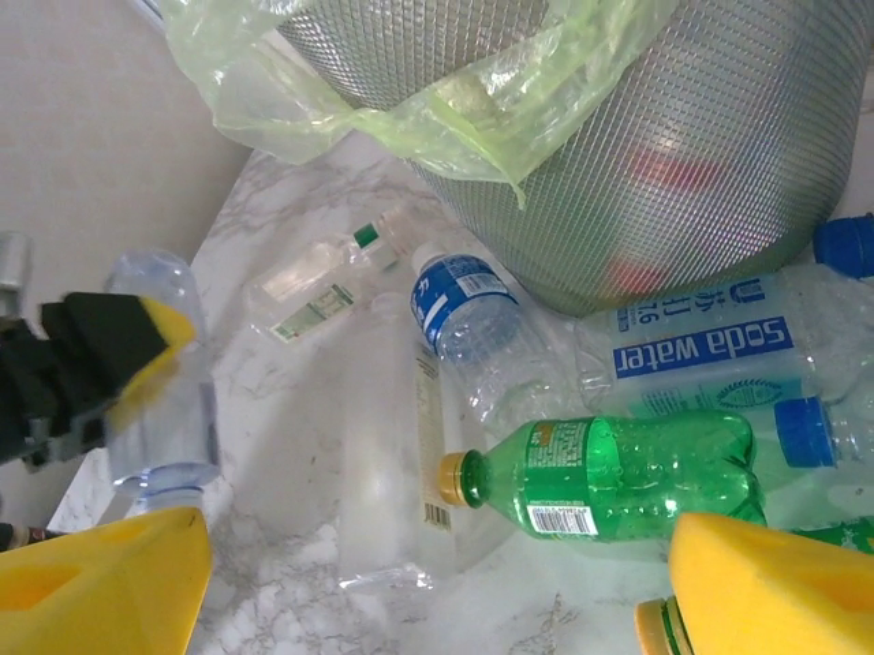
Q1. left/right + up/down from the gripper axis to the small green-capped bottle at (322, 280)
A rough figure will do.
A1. It's 10 centimetres left and 8 centimetres down in the gripper's frame.

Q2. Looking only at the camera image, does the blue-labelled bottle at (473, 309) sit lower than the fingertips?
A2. No.

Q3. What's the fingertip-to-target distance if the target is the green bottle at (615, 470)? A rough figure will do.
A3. 17 centimetres in a straight line.

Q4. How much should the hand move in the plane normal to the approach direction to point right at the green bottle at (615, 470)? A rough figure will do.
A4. The sideways and vertical offset from the gripper's axis to the green bottle at (615, 470) is 8 centimetres right and 9 centimetres down.

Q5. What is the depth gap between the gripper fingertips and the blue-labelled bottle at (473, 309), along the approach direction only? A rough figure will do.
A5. 24 centimetres in the pointing direction.

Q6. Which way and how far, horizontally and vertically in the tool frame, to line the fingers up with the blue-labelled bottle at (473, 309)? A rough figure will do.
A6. To line the gripper up with the blue-labelled bottle at (473, 309) in its own frame, it should move 2 centimetres right and 5 centimetres down.

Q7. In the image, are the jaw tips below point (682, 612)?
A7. No.

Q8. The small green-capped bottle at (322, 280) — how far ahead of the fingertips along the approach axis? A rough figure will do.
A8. 36 centimetres in the pointing direction.

